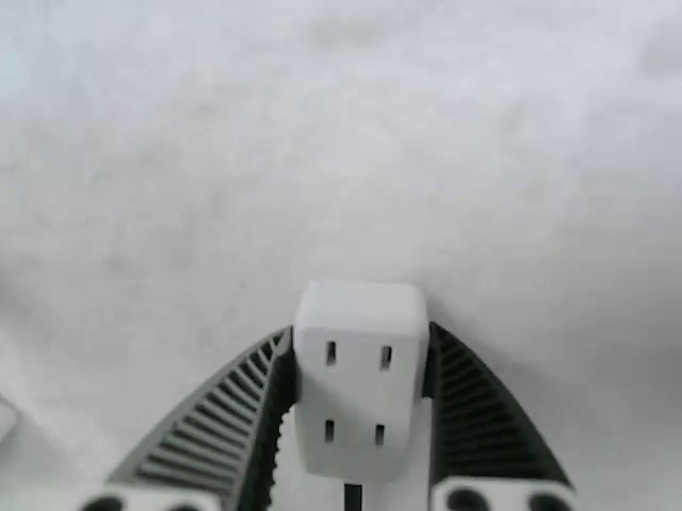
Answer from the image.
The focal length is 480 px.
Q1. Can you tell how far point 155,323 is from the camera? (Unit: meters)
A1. 0.142 meters

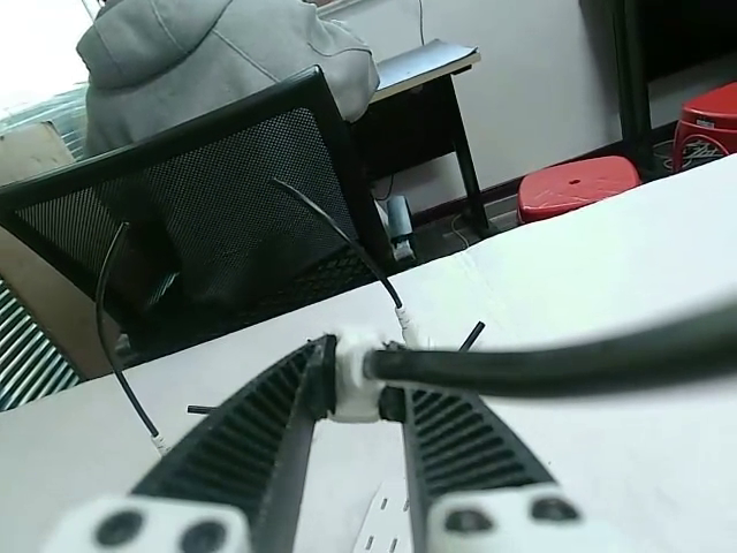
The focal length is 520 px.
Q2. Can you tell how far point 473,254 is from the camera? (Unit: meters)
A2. 0.463 meters

